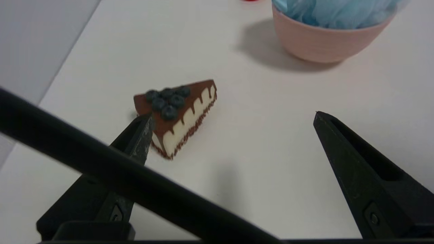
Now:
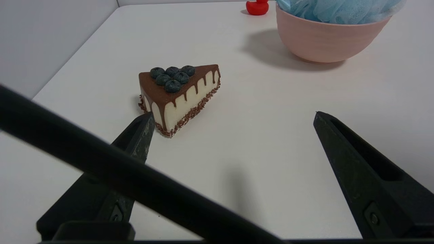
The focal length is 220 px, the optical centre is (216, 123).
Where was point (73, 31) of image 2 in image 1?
[59, 36]
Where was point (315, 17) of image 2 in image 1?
[314, 20]
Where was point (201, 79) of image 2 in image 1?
[197, 99]
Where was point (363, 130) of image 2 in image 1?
hidden
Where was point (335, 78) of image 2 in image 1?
[335, 80]
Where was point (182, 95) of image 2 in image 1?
[179, 121]
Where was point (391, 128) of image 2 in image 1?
[388, 138]
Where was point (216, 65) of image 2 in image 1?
[211, 81]
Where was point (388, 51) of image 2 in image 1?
[391, 42]
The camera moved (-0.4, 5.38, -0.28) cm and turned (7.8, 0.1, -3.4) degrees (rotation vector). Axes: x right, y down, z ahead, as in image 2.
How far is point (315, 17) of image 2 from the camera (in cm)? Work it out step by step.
In image 1: (314, 20)
Lens distortion: small
Without the rotation = (314, 20) rotated by (-7.8, -0.1, 3.4) degrees = (313, 60)
Disparity in y = 60 - 17 = 43 px
Pixels from centre = 60 - 123 = -63 px
Depth = (focal length * move down - pixels from centre * move ahead) / disparity = (220 * 5.38 - (-63) * (-0.28)) / 43 = (1183.6 - 17.64) / 43 = 1165.96 / 43 = 27.1 cm
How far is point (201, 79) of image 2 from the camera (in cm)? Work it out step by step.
In image 1: (197, 99)
Lens distortion: small
Without the rotation = (197, 99) rotated by (-7.8, -0.1, 3.4) degrees = (197, 128)
Disparity in y = 128 - 79 = 49 px
Pixels from centre = 128 - 123 = 5 px
Depth = (focal length * move down - pixels from centre * move ahead) / disparity = (220 * 5.38 - 5 * (-0.28)) / 49 = (1183.6 - (-1.4)) / 49 = 1185 / 49 = 24.2 cm
